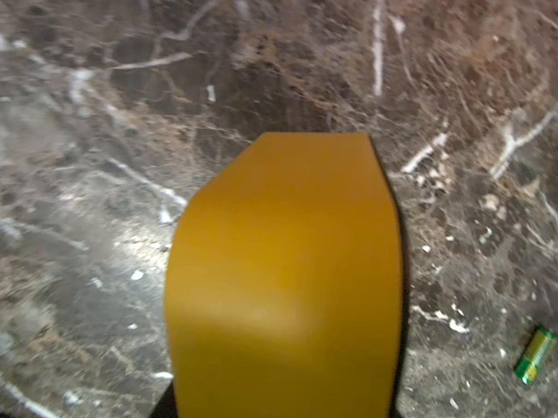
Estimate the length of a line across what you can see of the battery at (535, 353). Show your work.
Physical size: about 4.7 cm
Edge pixels: (520, 379), (549, 330)
Size in pixels = sqrt((549 - 520)^2 + (379 - 330)^2) = 57 px
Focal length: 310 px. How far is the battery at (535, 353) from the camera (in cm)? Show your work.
Depth = focal length * physical size / size in pixels = 310 * 4.7 / 57 = 25.6 cm
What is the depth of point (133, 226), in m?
0.201
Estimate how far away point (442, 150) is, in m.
0.223
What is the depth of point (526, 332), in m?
0.276
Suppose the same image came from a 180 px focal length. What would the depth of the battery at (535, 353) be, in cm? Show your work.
Depth = focal length * physical size / size in pixels = 180 * 4.7 / 57 = 14.8 cm
